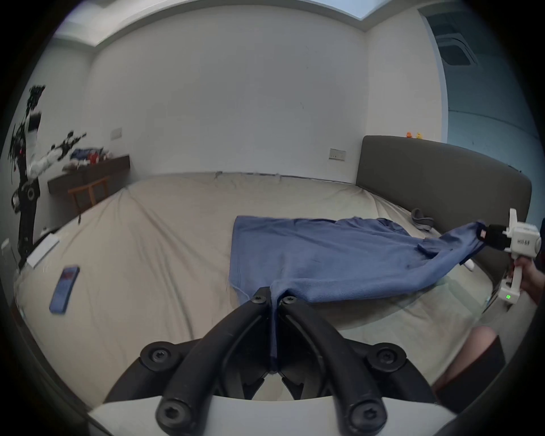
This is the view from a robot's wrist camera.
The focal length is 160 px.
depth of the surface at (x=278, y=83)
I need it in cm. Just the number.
103.8
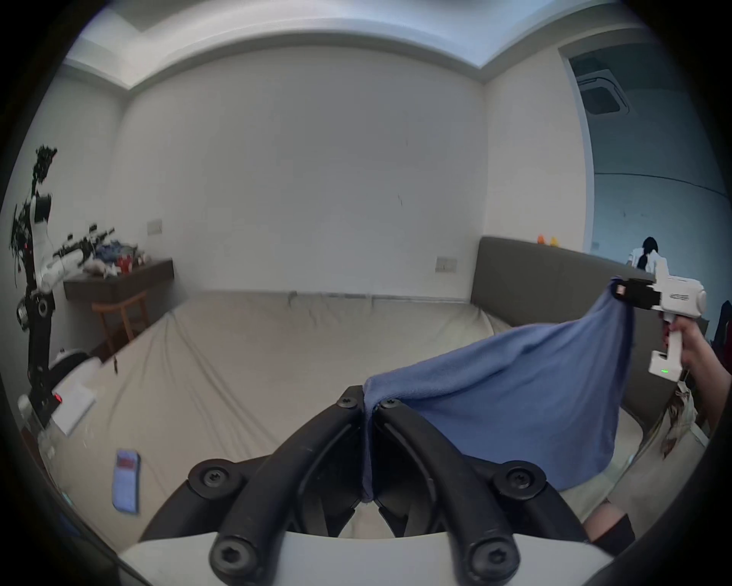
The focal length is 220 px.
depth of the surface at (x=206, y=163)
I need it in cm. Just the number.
102.4
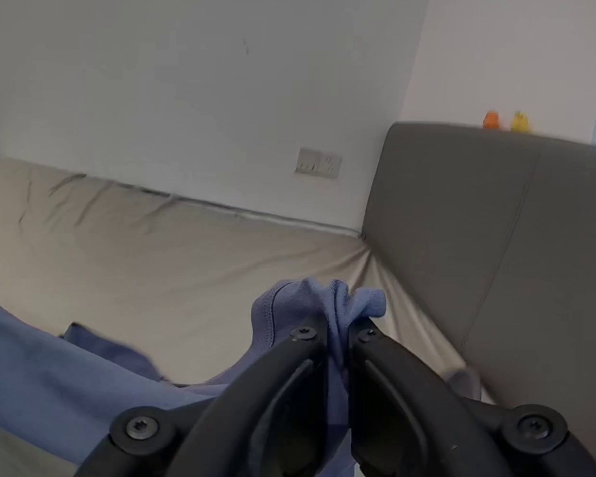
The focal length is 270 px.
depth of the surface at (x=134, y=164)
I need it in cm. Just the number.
99.8
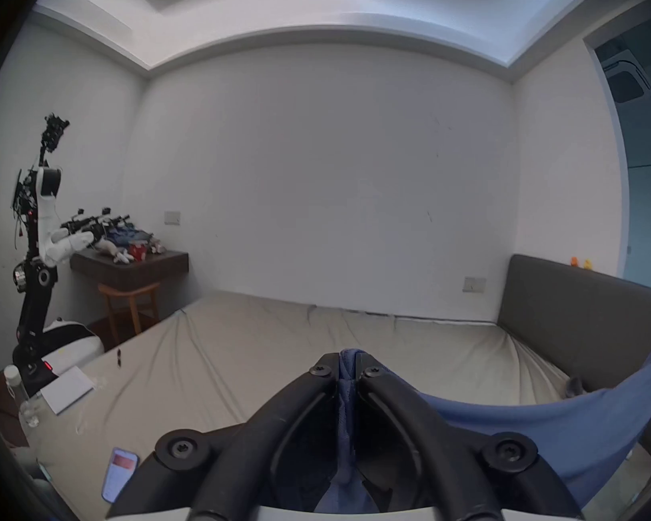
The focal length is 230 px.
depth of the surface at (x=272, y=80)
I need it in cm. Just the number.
126.3
